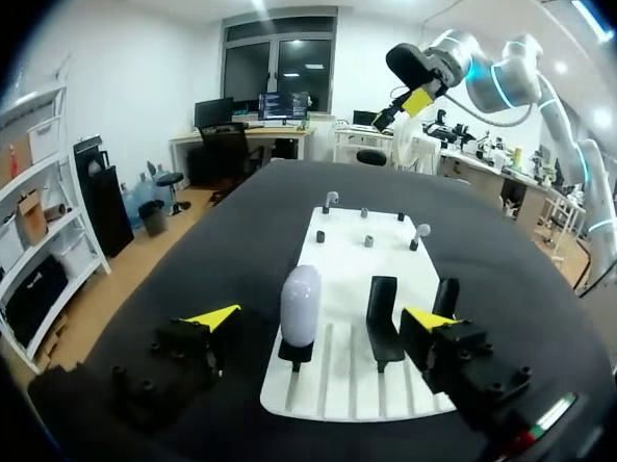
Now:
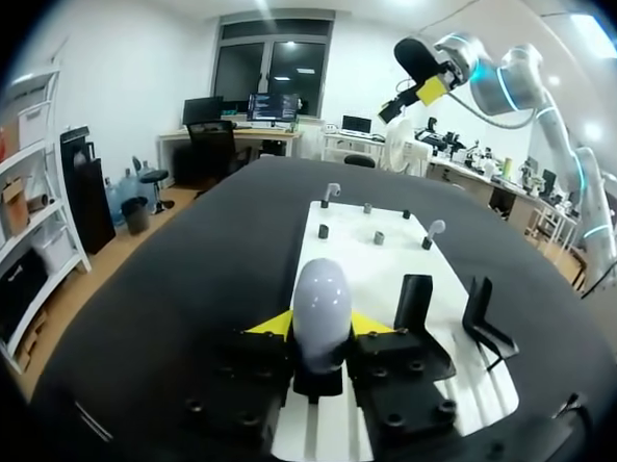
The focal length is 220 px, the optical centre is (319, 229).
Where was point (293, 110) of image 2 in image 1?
[304, 108]
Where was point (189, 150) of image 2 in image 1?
[202, 152]
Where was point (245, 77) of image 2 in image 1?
[254, 76]
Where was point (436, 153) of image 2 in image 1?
[446, 145]
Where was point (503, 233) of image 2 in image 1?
[500, 231]
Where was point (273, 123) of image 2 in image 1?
[284, 121]
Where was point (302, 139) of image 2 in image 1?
[314, 136]
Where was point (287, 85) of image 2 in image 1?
[297, 81]
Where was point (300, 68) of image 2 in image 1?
[308, 64]
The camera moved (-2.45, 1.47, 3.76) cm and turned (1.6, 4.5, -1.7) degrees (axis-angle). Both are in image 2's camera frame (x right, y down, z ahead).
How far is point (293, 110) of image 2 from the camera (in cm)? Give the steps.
Same point in image 1: (304, 108)
Lens distortion: too large to triangulate
Depth ≈ 216.6 cm
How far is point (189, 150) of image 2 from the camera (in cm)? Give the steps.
Same point in image 1: (202, 152)
Lens distortion: too large to triangulate
Depth ≈ 238.1 cm
